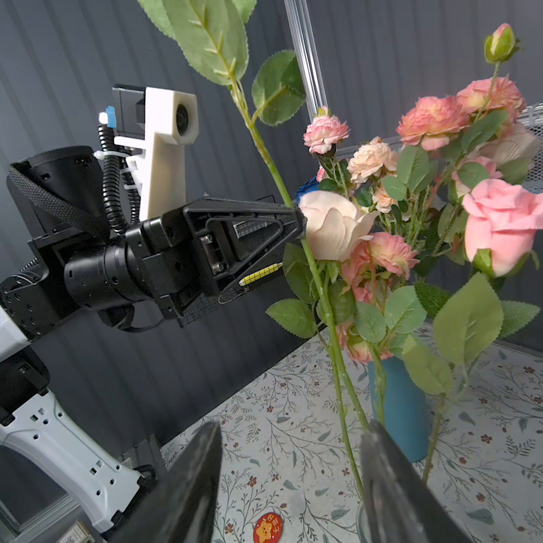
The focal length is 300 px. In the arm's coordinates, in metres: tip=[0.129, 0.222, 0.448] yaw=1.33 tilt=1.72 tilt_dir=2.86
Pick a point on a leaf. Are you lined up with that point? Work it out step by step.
Leaf: pixel (207, 21)
Where the gripper would land if lowered straight down: below the picture
Gap right in the picture ≈ -0.005 m
Gap up in the picture ≈ 0.125 m
Picture right, in the arm's axes = (cos(yaw), sin(yaw)) = (cos(1.33), sin(1.33)) = (0.238, 0.971)
Picture up, in the arm's axes = (-sin(yaw), cos(yaw)) = (-0.971, 0.238)
Move = gap right * picture right + gap up * picture up = -0.005 * (0.238, 0.971) + 0.125 * (-0.971, 0.238) = (-0.123, 0.025) m
New position = tip + move = (0.129, 0.222) + (-0.123, 0.025) = (0.006, 0.247) m
Length of the move = sqrt((-0.123)^2 + 0.025^2) = 0.126 m
Lined up (within 0.02 m)? 0.126 >= 0.02, so no
